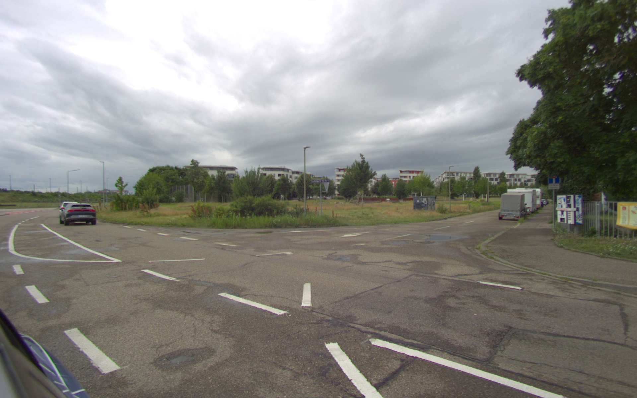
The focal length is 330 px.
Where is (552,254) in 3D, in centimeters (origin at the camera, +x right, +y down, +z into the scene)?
(624, 144, 863)

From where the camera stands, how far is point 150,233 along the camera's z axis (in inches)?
681

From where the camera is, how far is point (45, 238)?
14533mm

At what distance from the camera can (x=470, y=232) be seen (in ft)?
51.8

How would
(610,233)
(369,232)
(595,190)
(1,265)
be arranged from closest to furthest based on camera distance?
(1,265)
(610,233)
(369,232)
(595,190)

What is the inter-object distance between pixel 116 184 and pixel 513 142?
60452 mm

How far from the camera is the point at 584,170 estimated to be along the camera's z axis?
11.4 meters

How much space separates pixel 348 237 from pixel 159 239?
8147mm

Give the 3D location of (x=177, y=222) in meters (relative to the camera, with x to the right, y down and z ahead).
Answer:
(-9.14, 1.63, 22.26)

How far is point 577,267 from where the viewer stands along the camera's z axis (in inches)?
282

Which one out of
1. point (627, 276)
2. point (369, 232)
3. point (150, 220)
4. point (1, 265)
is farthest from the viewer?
point (150, 220)

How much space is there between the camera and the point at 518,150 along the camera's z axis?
1408cm

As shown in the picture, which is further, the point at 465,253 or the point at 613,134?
the point at 613,134

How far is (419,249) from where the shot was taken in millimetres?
10678

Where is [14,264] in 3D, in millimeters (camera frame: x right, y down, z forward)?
(-7622, 1644, 8429)

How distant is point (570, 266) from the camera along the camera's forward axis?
724 centimetres

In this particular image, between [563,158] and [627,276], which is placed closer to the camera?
[627,276]

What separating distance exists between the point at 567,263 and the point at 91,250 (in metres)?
13.6

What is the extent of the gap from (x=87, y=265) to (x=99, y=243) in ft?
17.2

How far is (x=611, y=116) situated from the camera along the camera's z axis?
12.2m

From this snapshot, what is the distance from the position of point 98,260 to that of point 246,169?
54.5 ft

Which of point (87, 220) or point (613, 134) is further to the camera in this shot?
point (87, 220)

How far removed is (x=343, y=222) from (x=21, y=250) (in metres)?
17.4
